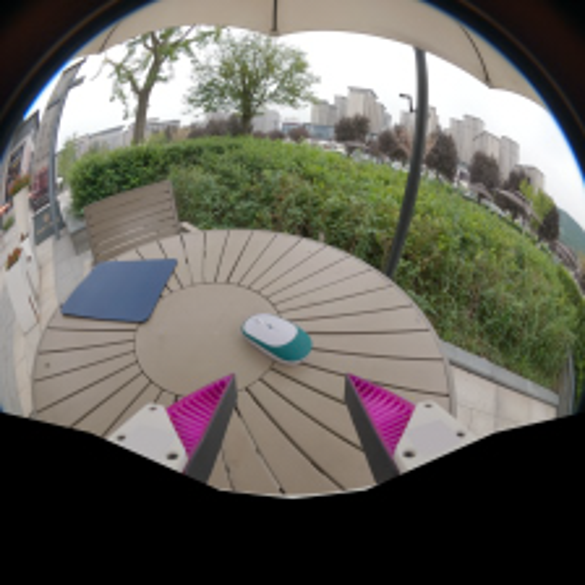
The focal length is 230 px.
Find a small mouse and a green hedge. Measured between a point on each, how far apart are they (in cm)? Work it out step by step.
Small mouse: at (285, 343), depth ≈ 28.2 cm
Green hedge: at (484, 285), depth ≈ 128.6 cm
Difference across the image ≈ 149.2 cm
Depth difference = 128.6 - 28.2 = 100.4 cm
Total distance = sqrt(difference across the image^2 + depth difference^2) = sqrt(149.2^2 + 100.4^2) = 179.8 cm
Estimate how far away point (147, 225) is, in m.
0.866
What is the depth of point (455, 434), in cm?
6.2
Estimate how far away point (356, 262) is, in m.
0.545
